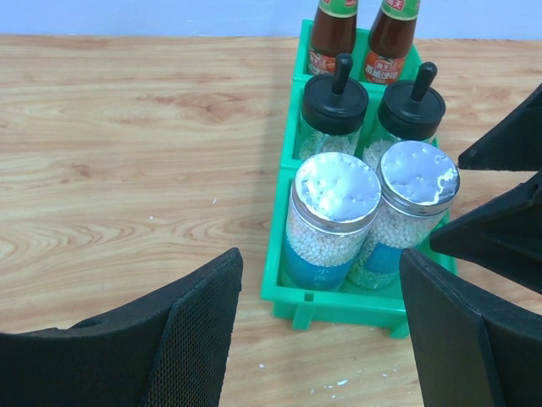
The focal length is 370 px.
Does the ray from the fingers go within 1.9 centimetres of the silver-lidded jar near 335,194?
no
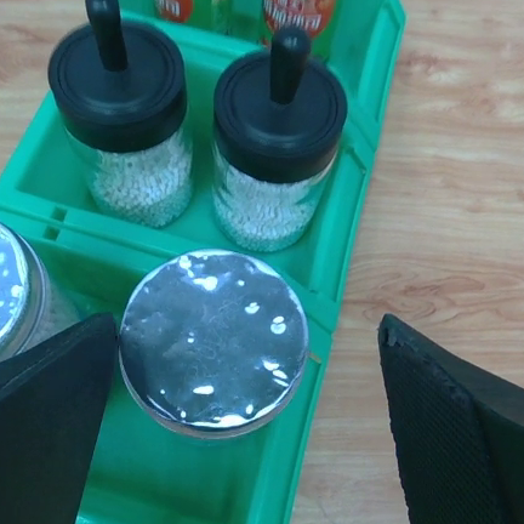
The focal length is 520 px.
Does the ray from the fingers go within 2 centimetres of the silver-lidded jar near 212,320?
yes
